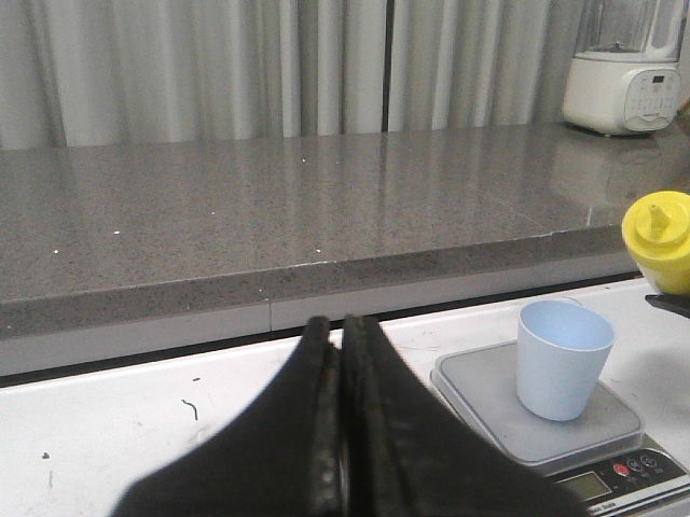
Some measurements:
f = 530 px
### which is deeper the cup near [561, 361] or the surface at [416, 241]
the surface at [416, 241]

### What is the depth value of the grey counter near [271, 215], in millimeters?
738 mm

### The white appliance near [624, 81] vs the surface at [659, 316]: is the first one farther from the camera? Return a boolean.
true

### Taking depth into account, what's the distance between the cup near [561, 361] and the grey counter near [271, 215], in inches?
17.3 in

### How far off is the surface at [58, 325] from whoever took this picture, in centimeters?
54.1 cm

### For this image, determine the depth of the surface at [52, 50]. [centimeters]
100.2 cm

